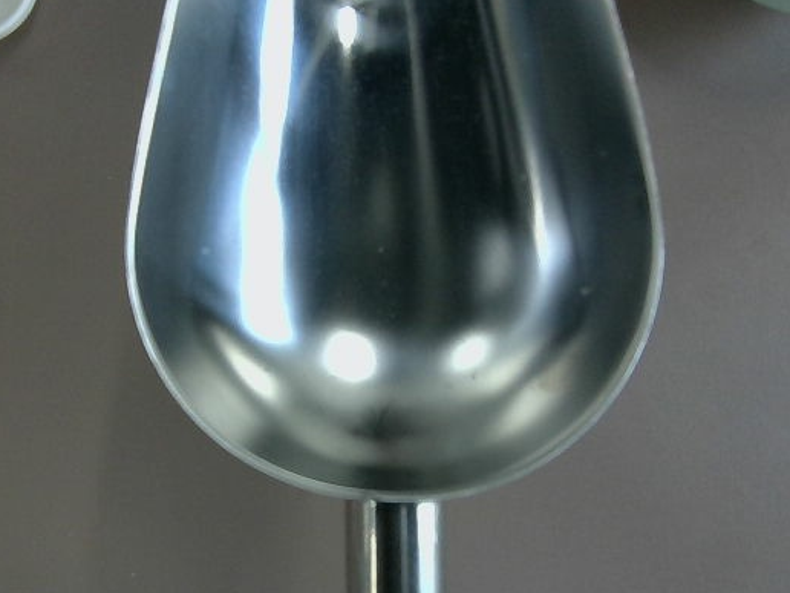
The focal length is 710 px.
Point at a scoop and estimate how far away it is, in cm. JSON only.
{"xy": [394, 230], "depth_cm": 15.5}
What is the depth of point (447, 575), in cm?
35.5
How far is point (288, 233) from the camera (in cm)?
15.3
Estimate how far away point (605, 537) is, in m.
0.35
